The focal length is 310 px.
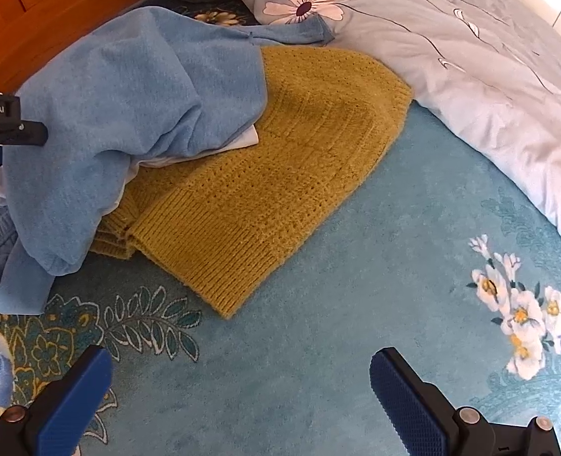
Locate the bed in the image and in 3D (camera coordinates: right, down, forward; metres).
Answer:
(285, 432), at (0.009, 0.176, 0.229)

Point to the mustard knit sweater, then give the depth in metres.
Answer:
(264, 184), 0.308 metres

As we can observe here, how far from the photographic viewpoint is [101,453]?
0.196 meters

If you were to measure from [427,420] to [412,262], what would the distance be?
0.254 m

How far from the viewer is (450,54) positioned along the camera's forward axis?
373mm

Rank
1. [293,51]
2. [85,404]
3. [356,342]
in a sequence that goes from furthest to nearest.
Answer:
[293,51], [356,342], [85,404]

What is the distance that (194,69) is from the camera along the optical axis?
1.076 feet

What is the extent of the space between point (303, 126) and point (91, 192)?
0.776 feet

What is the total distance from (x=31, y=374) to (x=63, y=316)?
76 millimetres

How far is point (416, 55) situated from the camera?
36.4 centimetres

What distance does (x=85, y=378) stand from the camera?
7.6cm

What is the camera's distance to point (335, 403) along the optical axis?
0.799 ft

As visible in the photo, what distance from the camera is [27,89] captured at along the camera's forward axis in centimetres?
19.6

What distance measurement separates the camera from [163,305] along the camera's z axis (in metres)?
0.264

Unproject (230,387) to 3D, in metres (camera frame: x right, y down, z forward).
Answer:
(-0.040, 0.137, 0.241)

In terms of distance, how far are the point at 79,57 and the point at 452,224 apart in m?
0.446

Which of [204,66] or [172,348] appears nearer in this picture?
[172,348]

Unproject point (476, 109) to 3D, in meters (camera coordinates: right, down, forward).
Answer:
(0.273, -0.165, 0.345)

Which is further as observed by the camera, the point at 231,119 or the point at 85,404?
the point at 231,119
